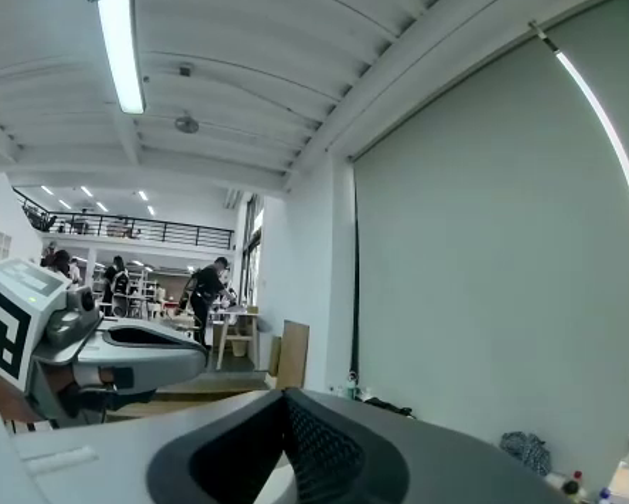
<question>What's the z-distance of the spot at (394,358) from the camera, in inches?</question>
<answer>50.9 in.</answer>
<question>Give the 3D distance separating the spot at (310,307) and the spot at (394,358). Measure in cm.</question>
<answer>87.5 cm.</answer>
